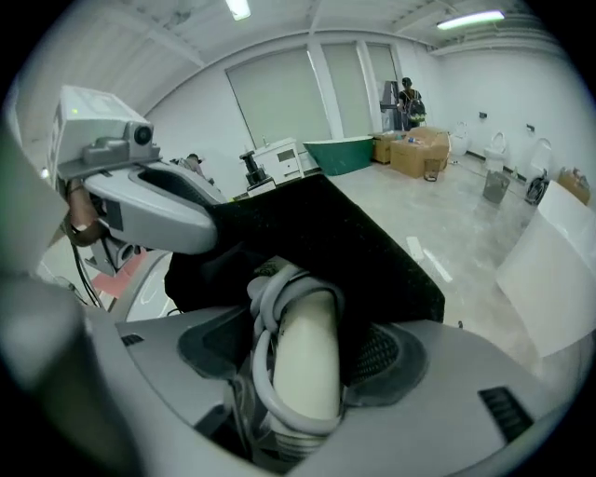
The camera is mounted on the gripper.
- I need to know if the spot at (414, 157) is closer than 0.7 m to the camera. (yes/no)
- No
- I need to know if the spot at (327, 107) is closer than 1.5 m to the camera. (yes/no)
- No
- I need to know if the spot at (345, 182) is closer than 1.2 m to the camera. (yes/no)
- No
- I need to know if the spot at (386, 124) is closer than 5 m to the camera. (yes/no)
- Yes
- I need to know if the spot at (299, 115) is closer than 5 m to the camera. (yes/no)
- Yes
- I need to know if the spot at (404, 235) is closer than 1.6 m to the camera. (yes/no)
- Yes
